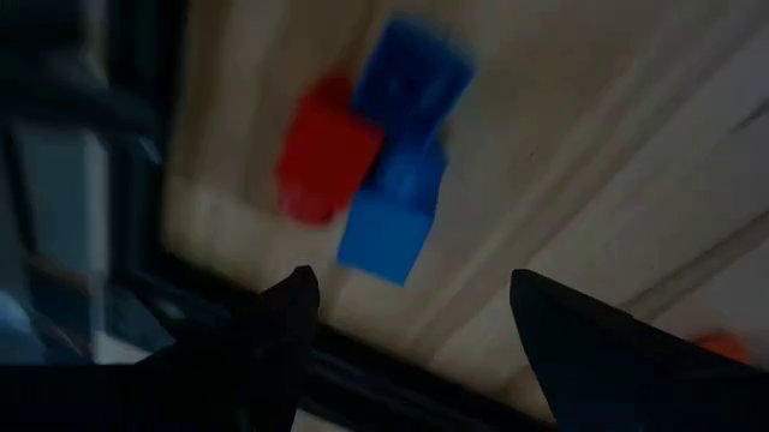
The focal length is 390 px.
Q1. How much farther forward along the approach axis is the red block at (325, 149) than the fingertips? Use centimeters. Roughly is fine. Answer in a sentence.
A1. Depth-wise, along the approach, the red block at (325, 149) lies in front of the fingers by 4 cm.

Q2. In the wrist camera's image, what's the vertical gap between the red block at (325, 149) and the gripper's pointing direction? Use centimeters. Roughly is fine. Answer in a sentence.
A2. Measured in the wrist cam image, the red block at (325, 149)'s vertical distance from the end effector's aim line is 3 cm up.

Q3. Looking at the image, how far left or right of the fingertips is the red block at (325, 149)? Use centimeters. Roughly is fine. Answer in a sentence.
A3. The side-to-side move that centers the gripper on the red block at (325, 149) is 3 cm to the left.

